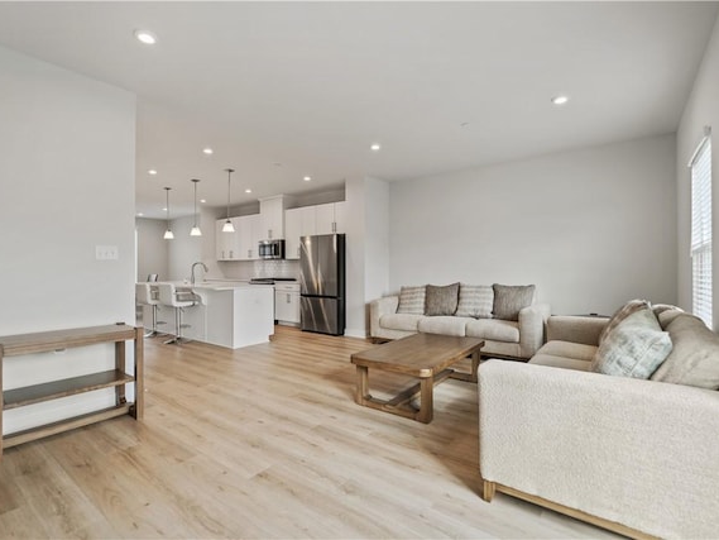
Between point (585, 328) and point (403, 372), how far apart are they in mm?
2106

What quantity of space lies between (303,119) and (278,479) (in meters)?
3.12

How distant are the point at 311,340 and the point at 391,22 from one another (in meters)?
4.46

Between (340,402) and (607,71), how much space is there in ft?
11.0

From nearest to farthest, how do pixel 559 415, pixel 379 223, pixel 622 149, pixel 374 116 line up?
pixel 559 415, pixel 374 116, pixel 622 149, pixel 379 223

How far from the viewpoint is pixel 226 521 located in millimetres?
1612

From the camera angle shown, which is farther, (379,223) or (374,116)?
(379,223)

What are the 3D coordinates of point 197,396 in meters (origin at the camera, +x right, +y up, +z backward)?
(-1.46, -1.14, -3.16)

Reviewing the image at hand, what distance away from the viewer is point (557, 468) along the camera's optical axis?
5.28 feet

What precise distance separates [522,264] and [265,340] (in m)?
3.93

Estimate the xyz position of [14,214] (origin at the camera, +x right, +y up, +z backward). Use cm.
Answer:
(-236, 38, -237)

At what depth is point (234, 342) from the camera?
499 centimetres

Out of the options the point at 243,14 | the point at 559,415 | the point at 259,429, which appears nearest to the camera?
the point at 559,415

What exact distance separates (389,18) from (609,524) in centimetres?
278

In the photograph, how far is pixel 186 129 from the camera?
3.80 m

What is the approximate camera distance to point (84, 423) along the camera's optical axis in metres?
2.45

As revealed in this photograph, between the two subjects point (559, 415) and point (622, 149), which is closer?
point (559, 415)

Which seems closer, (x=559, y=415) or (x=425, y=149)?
(x=559, y=415)

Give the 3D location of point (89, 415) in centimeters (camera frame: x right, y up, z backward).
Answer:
(-203, -109, -261)

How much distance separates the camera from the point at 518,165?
507 centimetres

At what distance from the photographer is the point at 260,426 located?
2571mm

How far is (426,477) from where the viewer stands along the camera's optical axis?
6.51 ft

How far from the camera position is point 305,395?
3.21 meters
